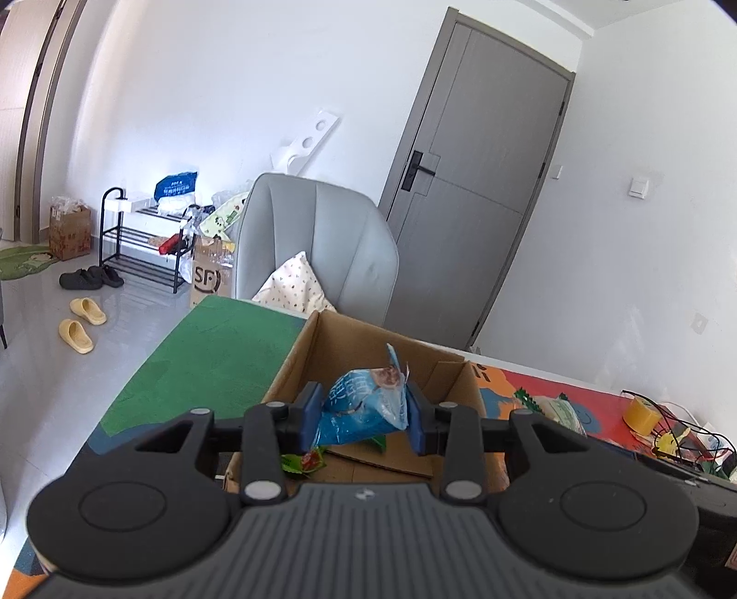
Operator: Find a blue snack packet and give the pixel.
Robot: (x=366, y=406)
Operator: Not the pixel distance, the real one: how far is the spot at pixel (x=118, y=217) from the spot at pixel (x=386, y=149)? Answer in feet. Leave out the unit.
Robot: 5.6
